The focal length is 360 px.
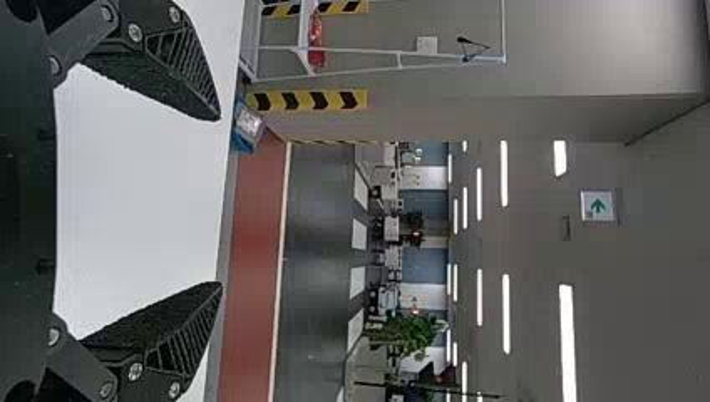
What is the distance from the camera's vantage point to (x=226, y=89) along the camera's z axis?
1.899 feet

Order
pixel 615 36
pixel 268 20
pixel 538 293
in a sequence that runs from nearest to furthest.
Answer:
pixel 615 36 → pixel 268 20 → pixel 538 293

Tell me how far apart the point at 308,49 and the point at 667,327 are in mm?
2744

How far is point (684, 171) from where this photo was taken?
2150 millimetres

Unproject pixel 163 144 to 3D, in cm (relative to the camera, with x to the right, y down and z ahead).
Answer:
(-23.6, -6.5, 43.2)

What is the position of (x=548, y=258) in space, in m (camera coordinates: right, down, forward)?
(2.225, 0.703, 4.284)

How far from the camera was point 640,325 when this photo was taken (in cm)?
252.5

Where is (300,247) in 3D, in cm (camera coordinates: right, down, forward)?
(-61.5, 48.8, 373.6)

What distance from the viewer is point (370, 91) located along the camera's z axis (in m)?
2.24

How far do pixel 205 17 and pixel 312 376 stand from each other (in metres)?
4.41

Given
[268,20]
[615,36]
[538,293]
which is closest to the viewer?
[615,36]

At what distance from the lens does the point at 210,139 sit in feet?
1.75

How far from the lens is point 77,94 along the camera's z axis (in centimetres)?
32.1

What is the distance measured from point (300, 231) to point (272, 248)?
74.8 centimetres

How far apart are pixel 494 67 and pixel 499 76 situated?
0.199ft

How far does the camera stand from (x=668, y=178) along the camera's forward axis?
2268 millimetres

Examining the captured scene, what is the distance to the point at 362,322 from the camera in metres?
8.29

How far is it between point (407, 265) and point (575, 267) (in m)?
11.81

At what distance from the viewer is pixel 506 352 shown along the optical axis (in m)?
6.01

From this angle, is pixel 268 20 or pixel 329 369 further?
pixel 329 369

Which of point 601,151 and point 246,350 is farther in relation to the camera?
point 601,151

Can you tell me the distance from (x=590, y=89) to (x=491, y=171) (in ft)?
19.15

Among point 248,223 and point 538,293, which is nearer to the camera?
point 248,223
